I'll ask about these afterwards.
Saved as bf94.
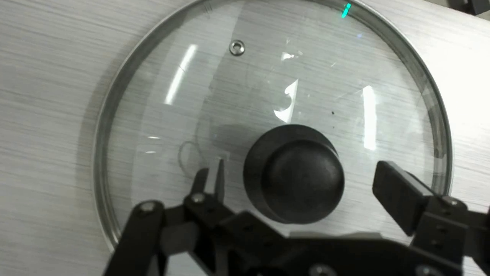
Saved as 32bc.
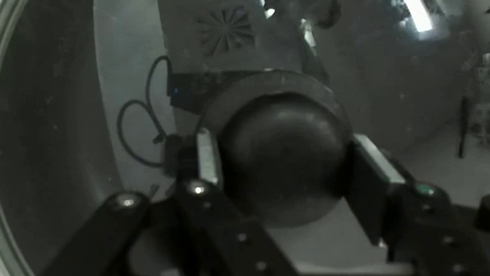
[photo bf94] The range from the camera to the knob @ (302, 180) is 160 millimetres.
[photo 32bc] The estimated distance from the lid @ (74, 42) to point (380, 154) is 142 millimetres.
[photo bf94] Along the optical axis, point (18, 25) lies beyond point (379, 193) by 34 millimetres.
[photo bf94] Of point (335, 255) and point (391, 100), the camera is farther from point (391, 100).
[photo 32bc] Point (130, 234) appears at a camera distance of 104 millimetres.
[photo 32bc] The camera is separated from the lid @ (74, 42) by 207 millimetres.
